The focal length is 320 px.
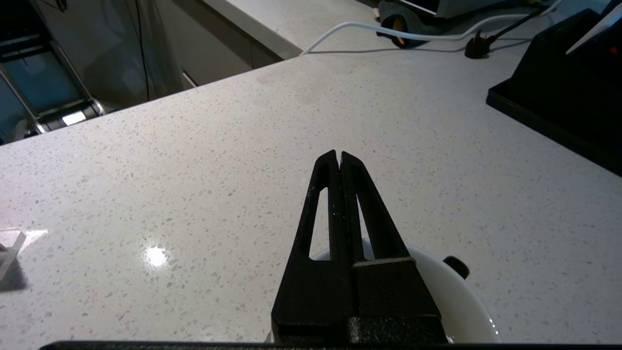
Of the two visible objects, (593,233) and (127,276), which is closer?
(127,276)

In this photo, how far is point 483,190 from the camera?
0.31 meters

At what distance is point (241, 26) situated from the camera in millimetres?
619

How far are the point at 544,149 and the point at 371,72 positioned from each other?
234 mm

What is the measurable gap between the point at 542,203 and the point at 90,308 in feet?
1.28

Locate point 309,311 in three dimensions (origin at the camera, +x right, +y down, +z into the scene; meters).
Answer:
(-0.001, 0.028, 0.068)

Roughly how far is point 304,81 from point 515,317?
0.34 m

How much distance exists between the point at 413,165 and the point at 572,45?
28.5 centimetres

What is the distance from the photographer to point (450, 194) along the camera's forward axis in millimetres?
304

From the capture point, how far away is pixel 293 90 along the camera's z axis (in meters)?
0.41

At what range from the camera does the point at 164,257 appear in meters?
0.24

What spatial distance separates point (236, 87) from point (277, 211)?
20.4 cm

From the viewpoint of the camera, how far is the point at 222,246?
0.25 metres

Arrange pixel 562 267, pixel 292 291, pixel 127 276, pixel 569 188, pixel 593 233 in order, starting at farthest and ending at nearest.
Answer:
pixel 569 188, pixel 593 233, pixel 562 267, pixel 127 276, pixel 292 291

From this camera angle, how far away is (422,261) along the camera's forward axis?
14.8cm

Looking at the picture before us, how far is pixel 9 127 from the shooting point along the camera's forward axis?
1283 mm

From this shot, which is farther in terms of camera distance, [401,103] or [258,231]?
[401,103]

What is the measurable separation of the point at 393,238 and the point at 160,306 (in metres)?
0.19

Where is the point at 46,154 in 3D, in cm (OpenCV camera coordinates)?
(-26.1, -2.7, 30.6)

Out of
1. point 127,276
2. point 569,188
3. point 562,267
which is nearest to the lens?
point 127,276

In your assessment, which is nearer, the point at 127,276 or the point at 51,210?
the point at 127,276

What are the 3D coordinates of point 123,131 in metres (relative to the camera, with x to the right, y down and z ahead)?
(-0.202, -0.053, 0.335)

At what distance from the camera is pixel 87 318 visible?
0.21m
